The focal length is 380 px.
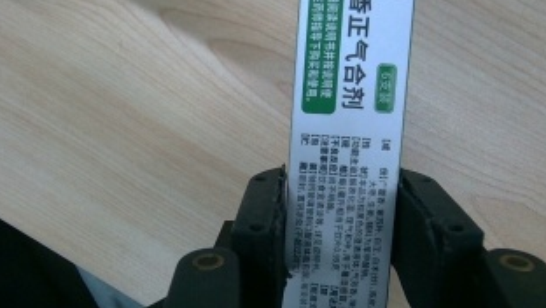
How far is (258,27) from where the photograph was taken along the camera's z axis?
0.617 feet

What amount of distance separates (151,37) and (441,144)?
5.94 inches

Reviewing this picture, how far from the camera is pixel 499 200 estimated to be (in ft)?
0.569

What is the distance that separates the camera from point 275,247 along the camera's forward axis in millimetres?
76

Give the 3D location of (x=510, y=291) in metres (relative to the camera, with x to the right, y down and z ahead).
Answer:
(0.039, 0.022, 0.058)

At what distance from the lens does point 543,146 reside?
0.170 m

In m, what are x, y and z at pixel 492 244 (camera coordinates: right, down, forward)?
(0.107, 0.044, 0.174)

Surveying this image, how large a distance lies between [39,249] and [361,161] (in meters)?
0.264

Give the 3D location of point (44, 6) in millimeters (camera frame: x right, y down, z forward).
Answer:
(-113, -73, 202)

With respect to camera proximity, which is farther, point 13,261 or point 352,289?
point 13,261

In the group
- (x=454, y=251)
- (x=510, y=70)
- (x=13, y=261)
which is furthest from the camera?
(x=13, y=261)

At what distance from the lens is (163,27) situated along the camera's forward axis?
19.4cm

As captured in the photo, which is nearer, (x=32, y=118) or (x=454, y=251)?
(x=454, y=251)

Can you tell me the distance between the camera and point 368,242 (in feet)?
0.299

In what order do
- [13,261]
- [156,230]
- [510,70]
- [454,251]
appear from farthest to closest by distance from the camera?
[13,261] → [156,230] → [510,70] → [454,251]

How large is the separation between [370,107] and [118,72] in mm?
149

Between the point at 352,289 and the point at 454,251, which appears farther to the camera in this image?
the point at 352,289

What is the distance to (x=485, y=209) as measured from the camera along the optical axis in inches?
6.87

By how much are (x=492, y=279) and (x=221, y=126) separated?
14.8 centimetres

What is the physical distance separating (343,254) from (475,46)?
136 mm

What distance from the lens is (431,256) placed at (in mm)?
72

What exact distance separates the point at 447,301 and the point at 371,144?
0.039 m

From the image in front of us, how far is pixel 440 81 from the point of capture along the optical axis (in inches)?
6.95
